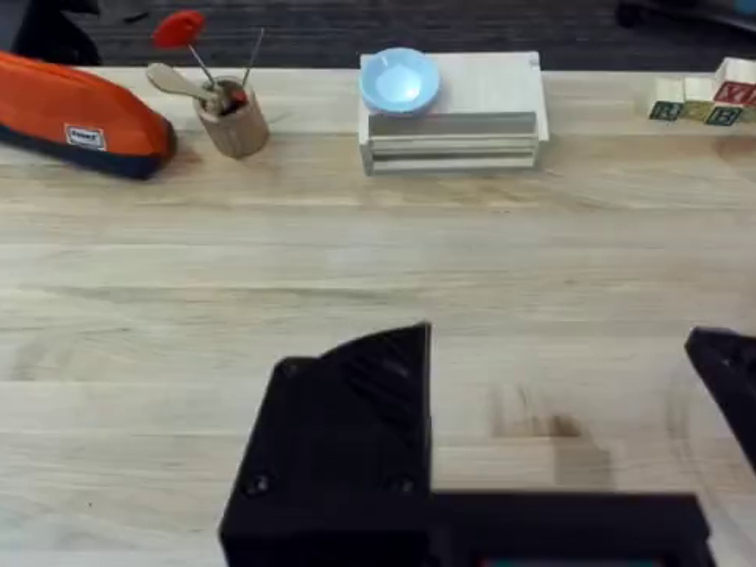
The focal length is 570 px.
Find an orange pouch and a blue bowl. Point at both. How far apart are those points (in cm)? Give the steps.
Orange pouch: pixel (52, 107), depth ≈ 55.0 cm
Blue bowl: pixel (402, 79), depth ≈ 57.0 cm
Difference across the image ≈ 33.6 cm
Depth difference = 57.0 − 55.0 = 2.0 cm
Distance = √(difference across the image² + depth difference²) = √(33.6² + 2.0²) = 33.7 cm
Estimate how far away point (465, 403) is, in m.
0.509
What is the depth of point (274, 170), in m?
0.605
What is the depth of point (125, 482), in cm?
48.4
